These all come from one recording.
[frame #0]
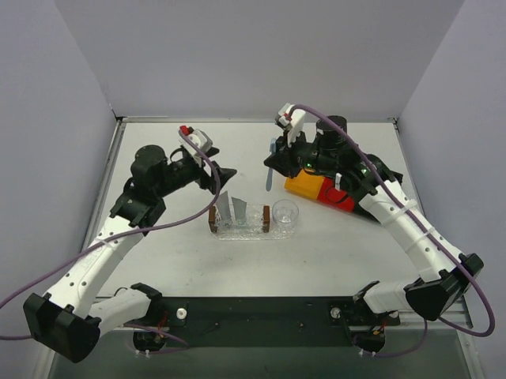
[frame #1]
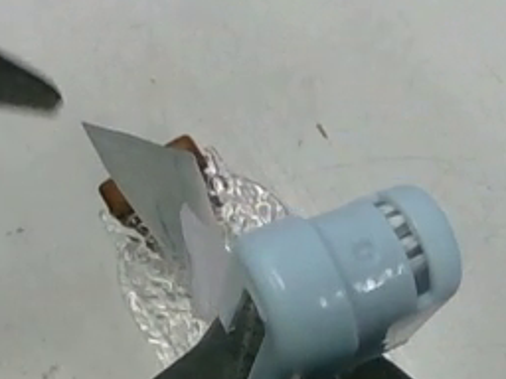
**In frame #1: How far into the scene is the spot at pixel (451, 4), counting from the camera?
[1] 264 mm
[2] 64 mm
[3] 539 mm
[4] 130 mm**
3

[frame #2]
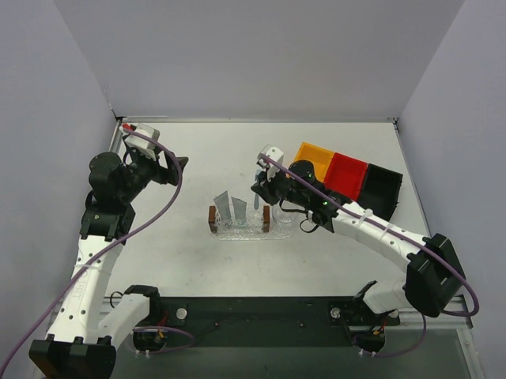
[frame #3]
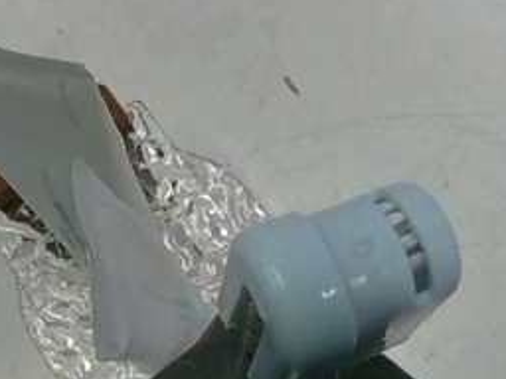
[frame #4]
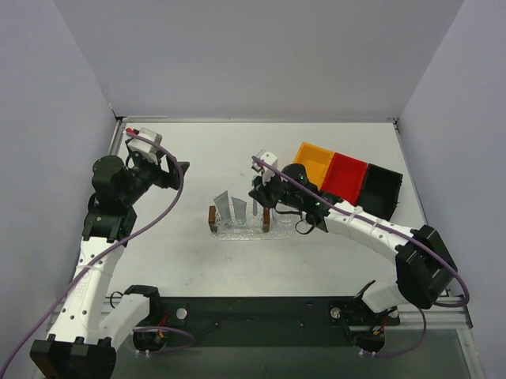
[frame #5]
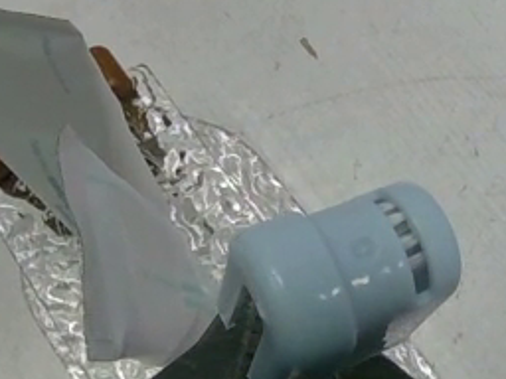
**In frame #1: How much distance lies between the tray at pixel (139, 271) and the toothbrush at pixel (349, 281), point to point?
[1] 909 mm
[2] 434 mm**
2

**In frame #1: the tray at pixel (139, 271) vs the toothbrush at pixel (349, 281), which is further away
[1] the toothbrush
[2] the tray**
2

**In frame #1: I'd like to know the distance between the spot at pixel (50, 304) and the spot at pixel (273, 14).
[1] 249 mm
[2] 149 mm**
1

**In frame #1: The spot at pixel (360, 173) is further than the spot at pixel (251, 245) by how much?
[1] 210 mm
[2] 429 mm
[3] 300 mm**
2

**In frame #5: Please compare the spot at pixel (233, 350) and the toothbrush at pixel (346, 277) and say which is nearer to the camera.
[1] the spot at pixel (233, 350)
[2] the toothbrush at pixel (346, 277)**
2

